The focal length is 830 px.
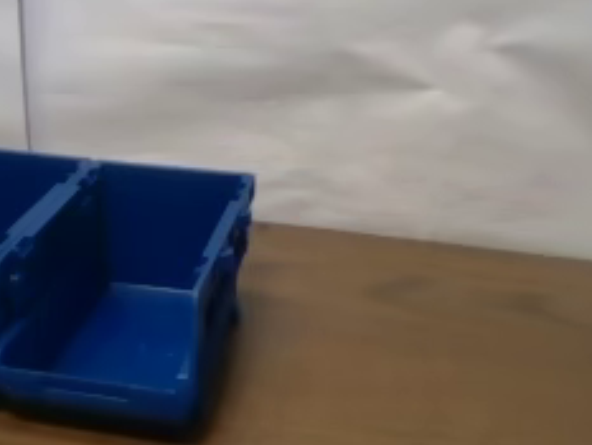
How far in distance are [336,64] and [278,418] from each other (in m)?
0.246

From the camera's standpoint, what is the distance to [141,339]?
444 mm

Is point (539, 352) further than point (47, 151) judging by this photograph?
No

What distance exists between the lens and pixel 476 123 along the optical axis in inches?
21.79

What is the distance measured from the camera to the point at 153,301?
0.481m

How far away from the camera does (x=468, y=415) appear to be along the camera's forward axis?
0.420 meters

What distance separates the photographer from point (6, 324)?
0.365m

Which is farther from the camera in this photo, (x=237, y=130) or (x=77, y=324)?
(x=237, y=130)

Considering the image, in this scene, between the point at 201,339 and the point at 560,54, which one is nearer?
the point at 201,339

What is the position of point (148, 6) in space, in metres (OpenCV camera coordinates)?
(-0.097, -0.139, 0.551)

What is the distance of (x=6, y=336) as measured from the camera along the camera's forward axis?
14.25 inches

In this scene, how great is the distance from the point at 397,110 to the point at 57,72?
0.233 metres

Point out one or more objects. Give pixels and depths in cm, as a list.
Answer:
- white backdrop (550, 29): 52.9 cm

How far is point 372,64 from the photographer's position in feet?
1.792

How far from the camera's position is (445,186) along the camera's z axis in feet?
1.879

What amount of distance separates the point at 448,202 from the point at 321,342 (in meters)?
0.157

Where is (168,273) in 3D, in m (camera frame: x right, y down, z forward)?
(-0.076, 0.031, 0.491)

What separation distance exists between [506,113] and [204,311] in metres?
0.272
